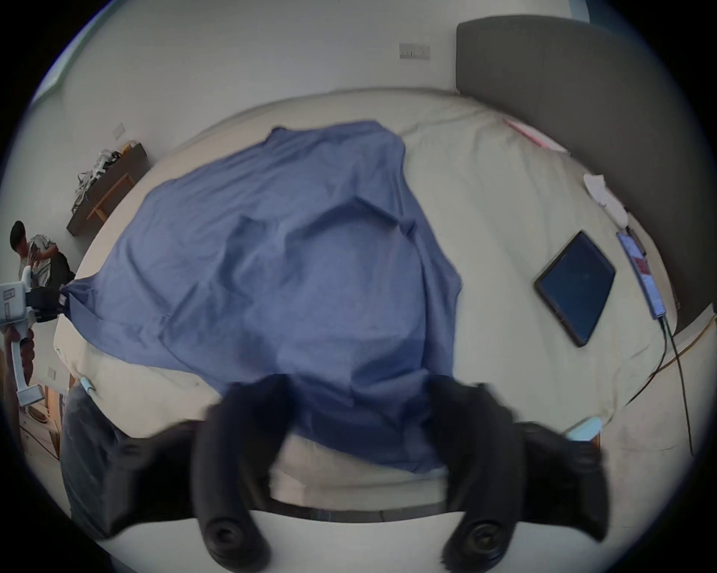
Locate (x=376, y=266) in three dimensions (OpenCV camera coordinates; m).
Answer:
(0.014, -0.016, 0.168)

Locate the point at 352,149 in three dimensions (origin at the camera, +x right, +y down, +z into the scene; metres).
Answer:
(-0.010, -0.217, 0.290)

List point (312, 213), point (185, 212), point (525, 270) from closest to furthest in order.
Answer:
point (525, 270) < point (312, 213) < point (185, 212)

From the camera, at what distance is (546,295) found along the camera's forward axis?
0.447 feet

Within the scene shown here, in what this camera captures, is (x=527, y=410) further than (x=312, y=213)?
No

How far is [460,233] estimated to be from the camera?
18.0cm

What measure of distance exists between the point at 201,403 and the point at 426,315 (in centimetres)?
20.2

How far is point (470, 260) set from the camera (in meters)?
0.163

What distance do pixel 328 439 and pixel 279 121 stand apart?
2.622 feet

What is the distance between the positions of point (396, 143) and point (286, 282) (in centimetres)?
28.6

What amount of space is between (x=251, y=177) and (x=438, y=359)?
0.353 m

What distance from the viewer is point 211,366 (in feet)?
0.470

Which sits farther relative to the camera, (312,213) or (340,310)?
(312,213)

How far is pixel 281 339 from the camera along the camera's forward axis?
0.151m

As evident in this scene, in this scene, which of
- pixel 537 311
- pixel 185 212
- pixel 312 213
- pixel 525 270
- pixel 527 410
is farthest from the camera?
pixel 185 212

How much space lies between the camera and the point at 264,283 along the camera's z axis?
0.177m

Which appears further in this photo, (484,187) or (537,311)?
(484,187)

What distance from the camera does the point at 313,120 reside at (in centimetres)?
45.0

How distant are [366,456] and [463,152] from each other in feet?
1.331

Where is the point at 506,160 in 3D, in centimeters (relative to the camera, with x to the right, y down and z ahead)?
(25.8, -22.2, 26.7)

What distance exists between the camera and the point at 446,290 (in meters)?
0.151

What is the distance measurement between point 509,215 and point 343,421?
254 mm

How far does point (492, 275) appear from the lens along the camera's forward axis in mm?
154
